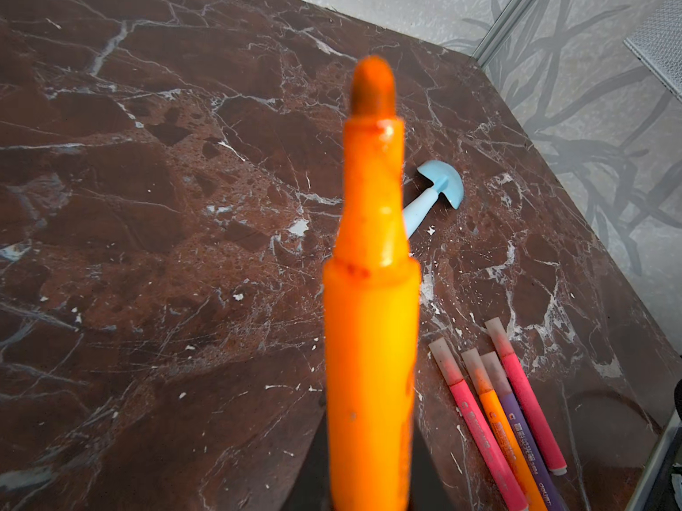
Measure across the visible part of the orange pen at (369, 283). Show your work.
True size ≈ 1.8 cm
Opposite edges: (324, 283), (419, 283)
Size in pixels = 419 − 324 = 95 px
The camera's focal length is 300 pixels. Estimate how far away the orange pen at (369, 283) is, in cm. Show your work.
Depth = focal length × true size / size in pixels = 300 × 1.8 / 95 = 5.7 cm
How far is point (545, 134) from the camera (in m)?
0.674
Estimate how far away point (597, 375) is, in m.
0.366
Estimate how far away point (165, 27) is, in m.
0.306
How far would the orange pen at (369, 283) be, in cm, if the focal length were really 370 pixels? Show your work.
Depth = focal length × true size / size in pixels = 370 × 1.8 / 95 = 7.0 cm
